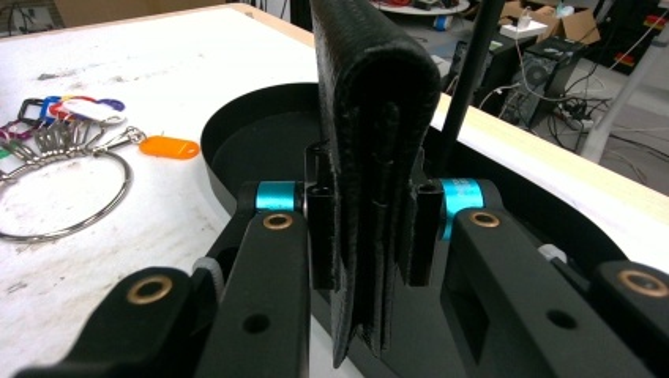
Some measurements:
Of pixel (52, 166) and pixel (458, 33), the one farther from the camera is pixel (458, 33).
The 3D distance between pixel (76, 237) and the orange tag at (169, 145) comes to 9.6 centimeters.
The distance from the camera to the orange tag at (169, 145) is 27.4 centimeters.
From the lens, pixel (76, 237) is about 20.7 centimeters away.
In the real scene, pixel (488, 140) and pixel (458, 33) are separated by 262.9 centimeters, point to point.
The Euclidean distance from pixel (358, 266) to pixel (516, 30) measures 161.0 centimeters.
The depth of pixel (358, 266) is 9.2 centimeters.
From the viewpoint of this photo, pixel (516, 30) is 136.9 centimeters away.
